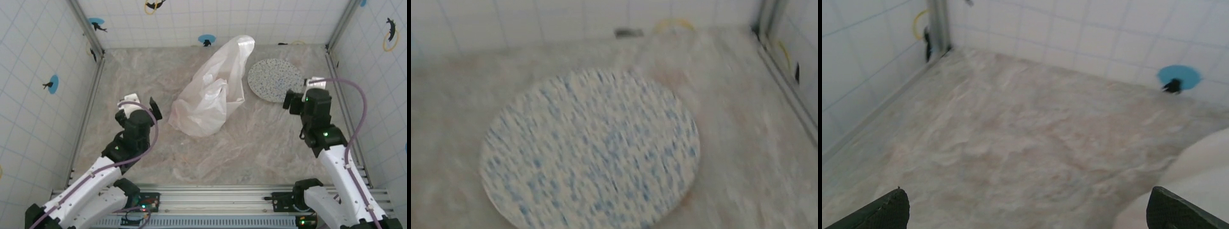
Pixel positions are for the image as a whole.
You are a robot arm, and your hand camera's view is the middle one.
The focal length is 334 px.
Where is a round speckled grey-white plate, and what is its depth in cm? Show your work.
Position in the image: (591, 157)
Endpoints: (480, 156), (699, 156)
Apparent size = 699 − 480 = 219 px
Real size ≈ 25.0 cm
Distance from the camera = focal length × real size / apparent size = 334 × 25.0 / 219 = 38.1 cm
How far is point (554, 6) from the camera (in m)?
0.519
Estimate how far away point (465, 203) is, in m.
0.354
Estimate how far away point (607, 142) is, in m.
0.398
